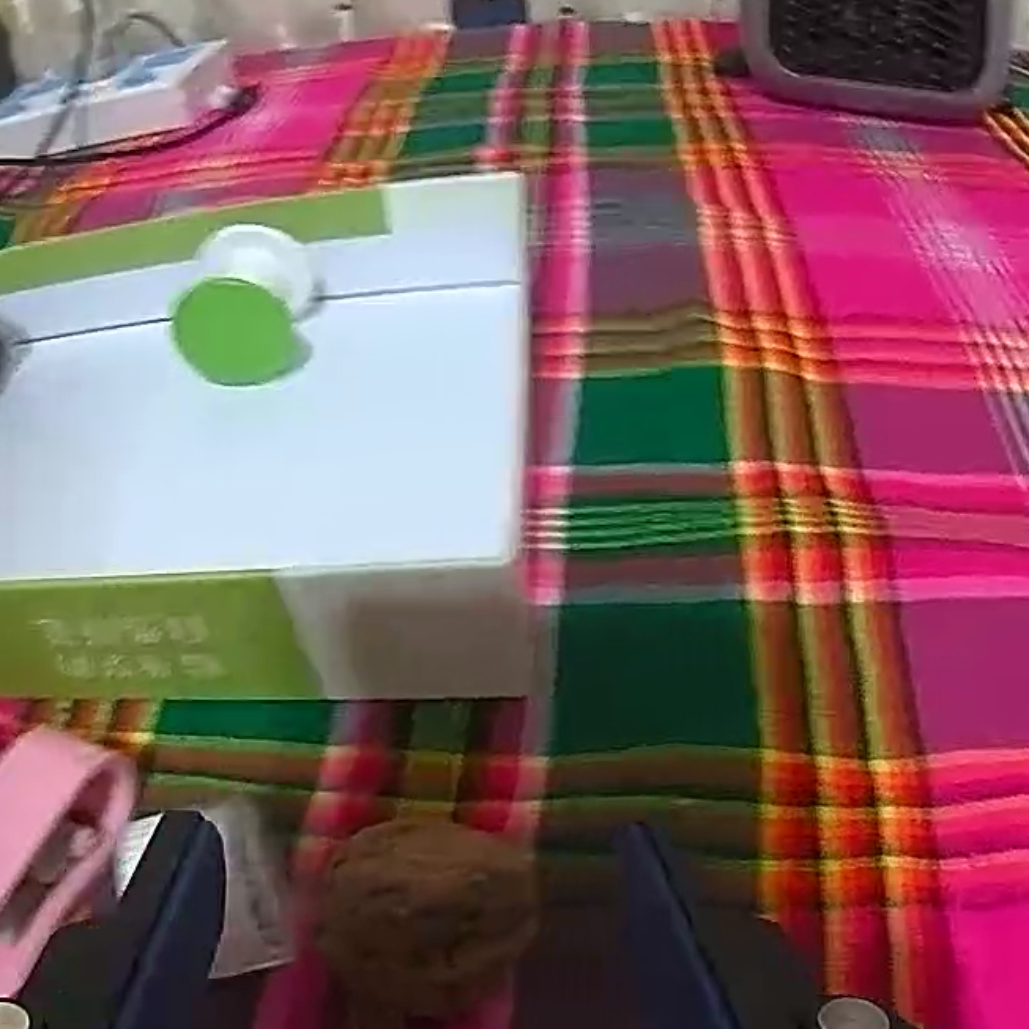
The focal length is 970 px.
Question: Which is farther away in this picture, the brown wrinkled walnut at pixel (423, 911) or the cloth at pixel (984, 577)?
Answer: cloth

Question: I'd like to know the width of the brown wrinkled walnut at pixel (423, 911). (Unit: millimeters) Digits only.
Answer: 29

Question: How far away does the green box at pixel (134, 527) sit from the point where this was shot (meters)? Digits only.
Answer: 0.223

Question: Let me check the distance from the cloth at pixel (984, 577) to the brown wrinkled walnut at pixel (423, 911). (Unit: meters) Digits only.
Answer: 0.130

